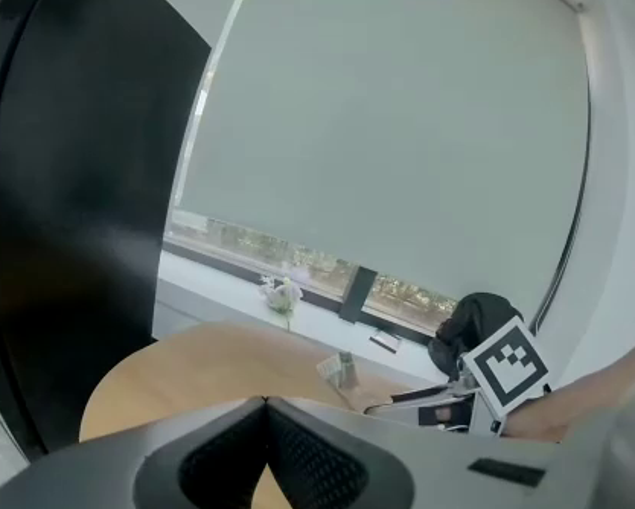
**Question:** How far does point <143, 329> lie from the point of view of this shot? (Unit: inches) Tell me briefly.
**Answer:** Point <143, 329> appears at a camera distance of 16.8 inches.

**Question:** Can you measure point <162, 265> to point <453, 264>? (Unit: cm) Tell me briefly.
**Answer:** The real-world distance between point <162, 265> and point <453, 264> is approximately 114.5 centimeters.

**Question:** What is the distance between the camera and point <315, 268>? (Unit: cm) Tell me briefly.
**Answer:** From the viewpoint of this photo, point <315, 268> is 108.6 centimeters away.

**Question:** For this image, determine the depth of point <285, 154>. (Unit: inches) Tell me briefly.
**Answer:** Point <285, 154> appears at a camera distance of 32.6 inches.

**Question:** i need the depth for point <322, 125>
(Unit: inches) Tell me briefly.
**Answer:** The z-distance from the camera to point <322, 125> is 31.9 inches.

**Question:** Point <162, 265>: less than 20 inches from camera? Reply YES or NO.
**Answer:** NO

